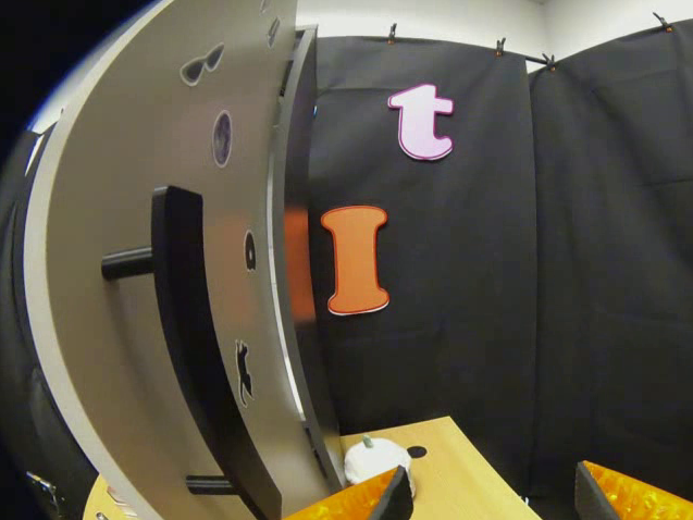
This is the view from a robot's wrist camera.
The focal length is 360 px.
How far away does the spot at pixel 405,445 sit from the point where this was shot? That's 29.0 cm.
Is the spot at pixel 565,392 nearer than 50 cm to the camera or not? Yes
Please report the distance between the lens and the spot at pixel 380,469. That's 19.8 cm.
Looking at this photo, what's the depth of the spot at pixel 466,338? Approximately 34.4 cm.
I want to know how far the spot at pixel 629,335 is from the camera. The camera is 22.7 cm from the spot at pixel 629,335.
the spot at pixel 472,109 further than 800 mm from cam No
